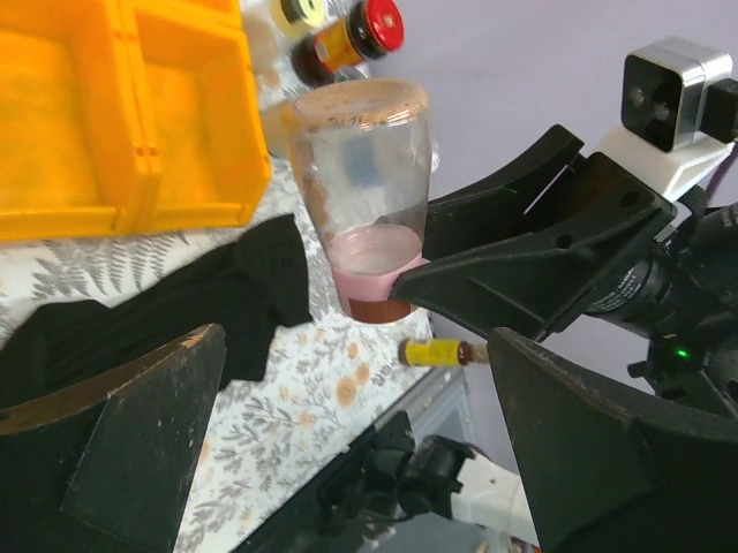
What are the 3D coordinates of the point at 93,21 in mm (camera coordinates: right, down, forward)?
(-200, -195, 336)

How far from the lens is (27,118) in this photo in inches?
13.73

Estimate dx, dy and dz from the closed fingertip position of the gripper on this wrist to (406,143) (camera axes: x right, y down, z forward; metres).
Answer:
(0.019, -0.071, 0.024)

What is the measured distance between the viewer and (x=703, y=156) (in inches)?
8.25

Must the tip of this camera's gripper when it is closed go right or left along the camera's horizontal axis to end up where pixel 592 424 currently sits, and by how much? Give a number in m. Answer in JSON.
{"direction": "right", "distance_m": 0.044}

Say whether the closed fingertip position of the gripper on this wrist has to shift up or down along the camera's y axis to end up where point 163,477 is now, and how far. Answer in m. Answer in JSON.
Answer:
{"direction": "down", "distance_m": 0.028}

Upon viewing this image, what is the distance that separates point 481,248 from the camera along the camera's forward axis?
21.7 centimetres

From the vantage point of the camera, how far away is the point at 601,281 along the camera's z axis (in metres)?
0.214

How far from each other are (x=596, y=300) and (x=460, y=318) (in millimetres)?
70

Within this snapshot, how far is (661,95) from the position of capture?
8.32 inches

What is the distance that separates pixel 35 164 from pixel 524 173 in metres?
0.361

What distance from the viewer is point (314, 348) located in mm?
566

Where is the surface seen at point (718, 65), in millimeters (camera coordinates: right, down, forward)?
(156, -94, 194)

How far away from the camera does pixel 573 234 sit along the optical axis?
206 millimetres

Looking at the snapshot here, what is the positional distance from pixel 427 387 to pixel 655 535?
0.705 meters

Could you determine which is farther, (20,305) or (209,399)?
(20,305)

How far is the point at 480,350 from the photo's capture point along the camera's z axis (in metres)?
0.627

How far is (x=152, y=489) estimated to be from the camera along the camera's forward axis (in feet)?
0.329

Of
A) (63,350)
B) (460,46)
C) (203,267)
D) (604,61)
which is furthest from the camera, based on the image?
(460,46)

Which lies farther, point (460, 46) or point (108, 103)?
point (460, 46)

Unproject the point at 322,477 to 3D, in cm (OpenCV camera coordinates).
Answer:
(-4.7, 24.4, 55.8)

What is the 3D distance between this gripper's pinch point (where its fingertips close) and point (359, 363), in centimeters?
48.9

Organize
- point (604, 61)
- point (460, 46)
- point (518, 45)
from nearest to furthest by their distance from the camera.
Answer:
point (604, 61)
point (518, 45)
point (460, 46)

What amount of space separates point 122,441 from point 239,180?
39.2 centimetres

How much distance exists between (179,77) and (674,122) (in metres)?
0.429

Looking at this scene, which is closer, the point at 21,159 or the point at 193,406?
the point at 193,406

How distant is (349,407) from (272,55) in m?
0.441
